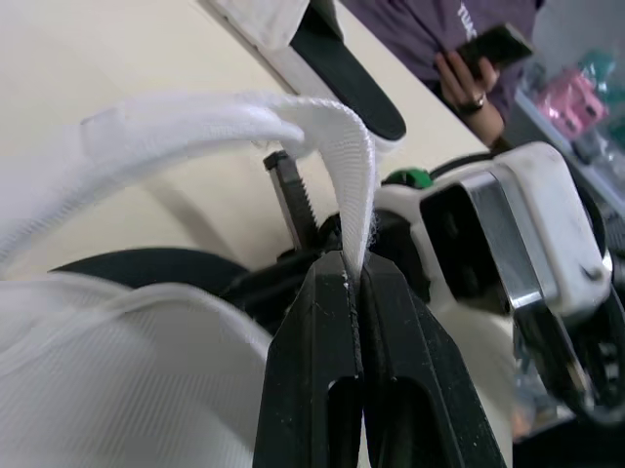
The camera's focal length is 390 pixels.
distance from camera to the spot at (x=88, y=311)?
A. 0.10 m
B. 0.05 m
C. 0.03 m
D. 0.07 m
A
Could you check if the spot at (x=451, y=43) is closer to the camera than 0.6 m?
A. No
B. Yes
A
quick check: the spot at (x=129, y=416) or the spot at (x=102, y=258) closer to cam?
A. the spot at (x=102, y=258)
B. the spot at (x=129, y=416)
B
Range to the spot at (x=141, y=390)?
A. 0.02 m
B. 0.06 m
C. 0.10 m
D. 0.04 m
C
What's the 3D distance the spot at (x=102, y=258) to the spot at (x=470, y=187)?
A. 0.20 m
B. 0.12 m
B
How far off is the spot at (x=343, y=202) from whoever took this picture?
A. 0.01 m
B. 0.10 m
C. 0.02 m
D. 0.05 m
B
